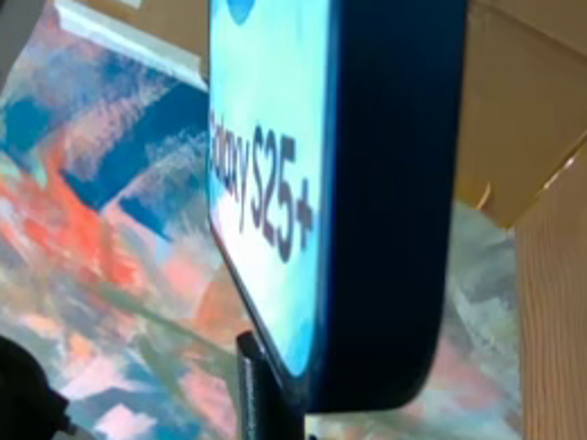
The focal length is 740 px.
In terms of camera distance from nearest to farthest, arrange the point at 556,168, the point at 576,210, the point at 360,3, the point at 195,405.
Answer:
the point at 360,3
the point at 576,210
the point at 556,168
the point at 195,405

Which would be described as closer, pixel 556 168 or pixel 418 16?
pixel 418 16

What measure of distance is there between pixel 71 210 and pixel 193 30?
358 mm

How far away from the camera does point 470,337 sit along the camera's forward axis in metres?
1.00

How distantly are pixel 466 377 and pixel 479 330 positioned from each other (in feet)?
0.33

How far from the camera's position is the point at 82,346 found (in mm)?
1208

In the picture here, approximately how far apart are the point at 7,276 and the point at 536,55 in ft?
2.74

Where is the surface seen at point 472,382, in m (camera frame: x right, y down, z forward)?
(0.256, 0.234, 1.055)

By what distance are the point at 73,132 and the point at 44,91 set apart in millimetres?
62

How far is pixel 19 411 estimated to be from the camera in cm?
32.4

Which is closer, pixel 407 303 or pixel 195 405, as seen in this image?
pixel 407 303

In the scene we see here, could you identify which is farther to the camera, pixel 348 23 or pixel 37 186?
pixel 37 186

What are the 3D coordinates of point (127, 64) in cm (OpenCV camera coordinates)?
(-19.4, -18.0, 85.1)

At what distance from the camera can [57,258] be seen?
3.554 ft

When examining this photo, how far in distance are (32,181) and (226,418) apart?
532mm

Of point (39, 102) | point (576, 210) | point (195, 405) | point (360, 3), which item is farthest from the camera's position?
point (195, 405)

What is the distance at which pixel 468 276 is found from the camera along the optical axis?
0.94 meters

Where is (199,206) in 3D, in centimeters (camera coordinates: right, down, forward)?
(-12.4, -1.7, 96.0)

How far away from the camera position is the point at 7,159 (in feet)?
3.21

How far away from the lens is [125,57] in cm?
84.5

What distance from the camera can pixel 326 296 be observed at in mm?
45

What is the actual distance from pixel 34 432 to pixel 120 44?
0.58 metres

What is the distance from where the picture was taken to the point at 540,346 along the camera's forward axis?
669mm
